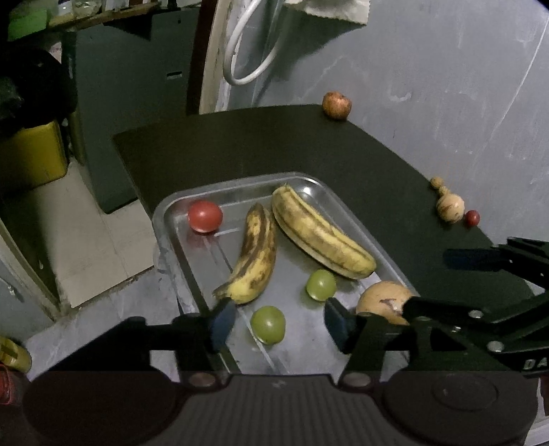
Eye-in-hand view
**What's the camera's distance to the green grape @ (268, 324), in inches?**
6.8 in

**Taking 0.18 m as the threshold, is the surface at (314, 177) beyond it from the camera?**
yes

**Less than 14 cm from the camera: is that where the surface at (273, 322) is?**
no

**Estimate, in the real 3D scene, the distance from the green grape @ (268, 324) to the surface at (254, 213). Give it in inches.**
3.9 in

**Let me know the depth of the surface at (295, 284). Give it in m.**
0.228 m

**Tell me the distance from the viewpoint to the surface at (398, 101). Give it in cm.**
45.6 cm

